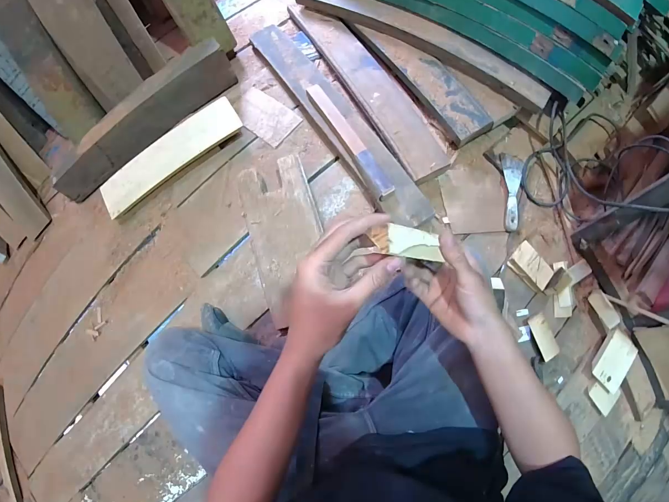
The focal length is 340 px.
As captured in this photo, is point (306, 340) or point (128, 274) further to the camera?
point (128, 274)

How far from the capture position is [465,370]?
17.50 inches

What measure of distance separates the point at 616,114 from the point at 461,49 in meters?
0.592

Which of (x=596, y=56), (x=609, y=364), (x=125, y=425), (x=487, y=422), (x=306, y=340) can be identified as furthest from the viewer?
(x=125, y=425)

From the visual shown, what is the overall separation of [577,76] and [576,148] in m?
0.215

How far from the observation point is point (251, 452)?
28.5cm

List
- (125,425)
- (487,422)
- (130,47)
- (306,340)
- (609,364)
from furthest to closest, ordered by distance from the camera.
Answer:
1. (130,47)
2. (125,425)
3. (609,364)
4. (487,422)
5. (306,340)

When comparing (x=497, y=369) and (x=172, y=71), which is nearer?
(x=497, y=369)

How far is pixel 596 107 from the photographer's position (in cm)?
73.6

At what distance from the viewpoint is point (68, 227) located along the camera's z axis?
0.795 meters

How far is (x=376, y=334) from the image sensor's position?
1.846 feet

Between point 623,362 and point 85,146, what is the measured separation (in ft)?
4.882

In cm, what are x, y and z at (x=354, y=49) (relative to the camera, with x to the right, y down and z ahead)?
(4.6, -54.1, 79.5)

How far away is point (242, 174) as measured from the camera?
715 mm

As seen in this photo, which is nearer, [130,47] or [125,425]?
[125,425]

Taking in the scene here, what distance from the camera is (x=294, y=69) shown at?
0.805 metres

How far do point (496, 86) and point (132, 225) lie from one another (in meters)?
0.979

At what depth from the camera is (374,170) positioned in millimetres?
674

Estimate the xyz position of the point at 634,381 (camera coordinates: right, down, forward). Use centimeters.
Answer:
(80.0, 34.0, 58.5)

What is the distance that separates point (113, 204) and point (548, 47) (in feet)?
3.660

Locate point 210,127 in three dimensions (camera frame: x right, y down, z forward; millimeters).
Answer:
(-305, -304, 756)

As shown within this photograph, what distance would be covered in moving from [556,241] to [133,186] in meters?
1.066

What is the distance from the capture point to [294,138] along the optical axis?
2.651 feet
